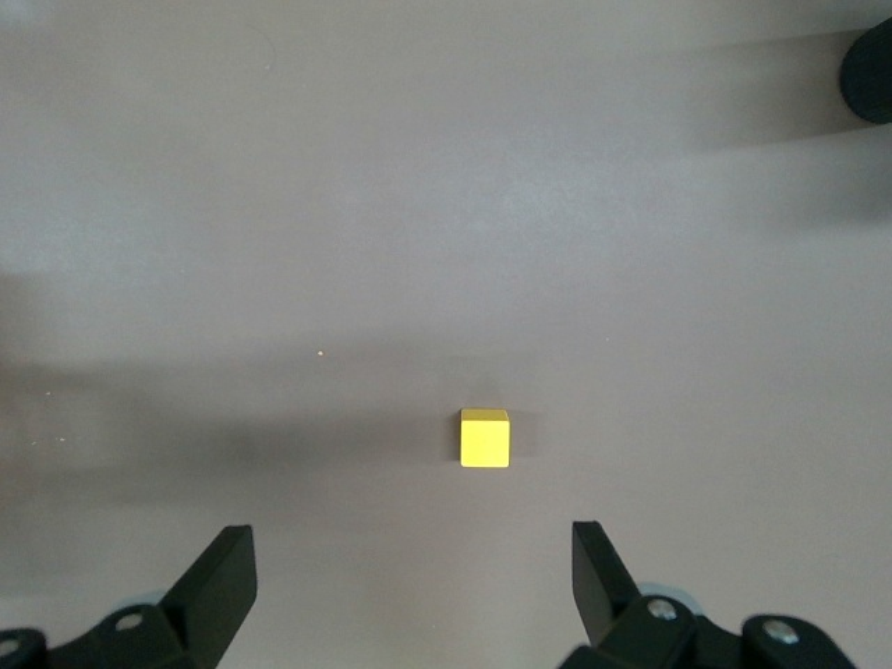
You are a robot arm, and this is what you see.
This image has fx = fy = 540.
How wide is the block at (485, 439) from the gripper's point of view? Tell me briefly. The width across the block at (485, 439) works out to 5.1 cm.
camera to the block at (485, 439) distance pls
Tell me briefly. The block at (485, 439) lies at roughly 54.0 cm from the camera.
